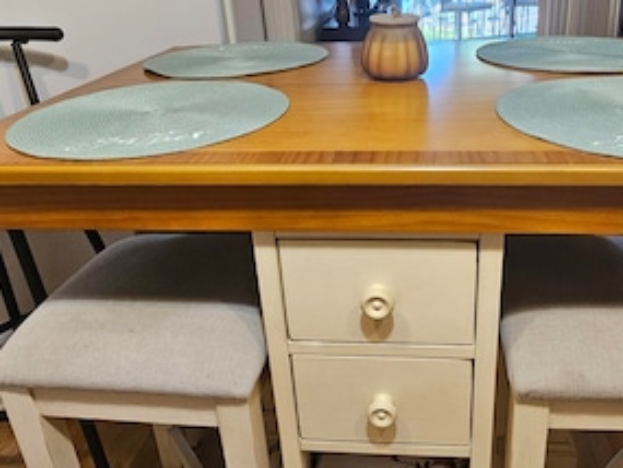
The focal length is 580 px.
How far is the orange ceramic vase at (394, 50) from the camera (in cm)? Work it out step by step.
Edges: (393, 11), (393, 81)
True span ≈ 10.9 cm
Span in pixels = 81 − 11 = 70 px
Depth = focal length × true span ÷ span in pixels = 580 × 10.9 ÷ 70 = 90.3 cm
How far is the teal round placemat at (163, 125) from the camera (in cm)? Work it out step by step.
Edges: (4, 141), (289, 101)
True span ≈ 37.2 cm
Span in pixels = √((289 − 4)² + (141 − 101)²) = 288 px
Depth = focal length × true span ÷ span in pixels = 580 × 37.2 ÷ 288 = 74.9 cm
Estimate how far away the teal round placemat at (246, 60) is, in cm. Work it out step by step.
Edges: (142, 68), (327, 54)
True span ≈ 34.2 cm
Span in pixels = √((327 − 142)² + (68 − 54)²) = 186 px
Depth = focal length × true span ÷ span in pixels = 580 × 34.2 ÷ 186 = 106.6 cm
